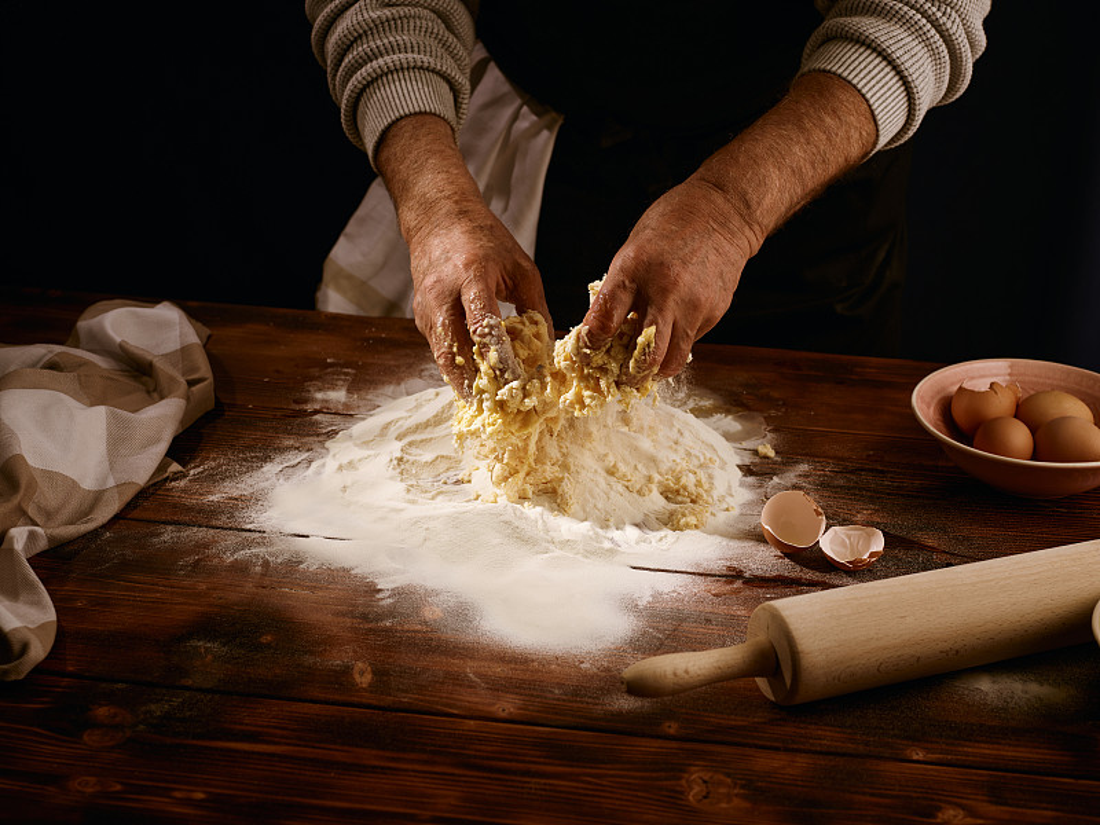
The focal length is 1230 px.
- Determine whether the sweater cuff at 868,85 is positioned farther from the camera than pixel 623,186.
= no
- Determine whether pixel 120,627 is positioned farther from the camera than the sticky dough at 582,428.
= no
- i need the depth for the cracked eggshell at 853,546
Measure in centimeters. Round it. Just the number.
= 83
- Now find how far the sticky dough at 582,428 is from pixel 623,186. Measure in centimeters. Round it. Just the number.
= 33
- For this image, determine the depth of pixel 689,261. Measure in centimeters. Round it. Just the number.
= 82
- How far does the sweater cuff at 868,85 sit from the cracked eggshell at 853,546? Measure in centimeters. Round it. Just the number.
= 35
